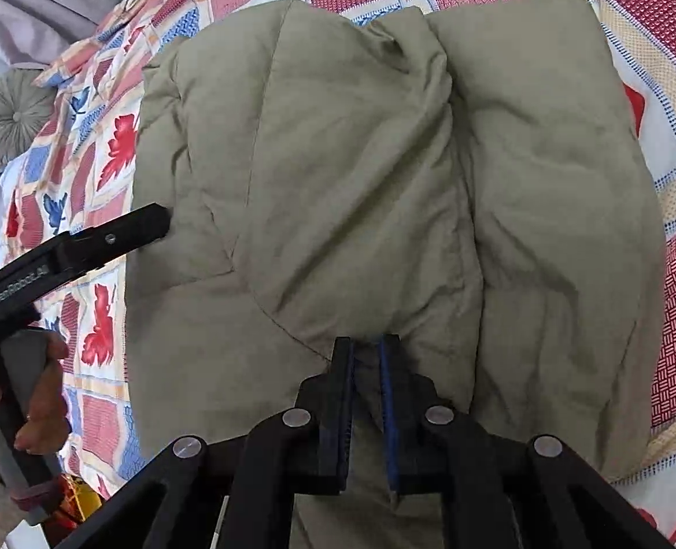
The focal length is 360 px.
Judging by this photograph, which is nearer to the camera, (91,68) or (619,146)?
(619,146)

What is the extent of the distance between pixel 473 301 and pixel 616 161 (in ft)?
0.250

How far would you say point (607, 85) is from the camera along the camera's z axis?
96 millimetres

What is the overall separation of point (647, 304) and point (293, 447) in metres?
0.123

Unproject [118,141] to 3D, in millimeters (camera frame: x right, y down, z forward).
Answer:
(-386, -223, 499)

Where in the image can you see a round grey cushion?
(12,111)

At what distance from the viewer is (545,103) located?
4.21 inches

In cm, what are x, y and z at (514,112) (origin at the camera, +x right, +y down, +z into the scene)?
(6.8, -6.3, 11.6)

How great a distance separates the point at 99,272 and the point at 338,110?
476 millimetres

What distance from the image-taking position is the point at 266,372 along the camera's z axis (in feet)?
0.438

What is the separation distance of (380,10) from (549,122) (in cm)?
23.0

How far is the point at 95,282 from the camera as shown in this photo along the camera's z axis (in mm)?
447

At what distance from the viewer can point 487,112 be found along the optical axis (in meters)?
0.126

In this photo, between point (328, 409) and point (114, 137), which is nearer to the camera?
point (328, 409)

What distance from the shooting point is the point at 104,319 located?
0.418 metres

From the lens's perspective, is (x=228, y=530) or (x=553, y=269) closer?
(x=228, y=530)

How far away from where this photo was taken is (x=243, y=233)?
141 mm

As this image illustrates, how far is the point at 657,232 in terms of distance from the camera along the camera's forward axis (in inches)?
3.46
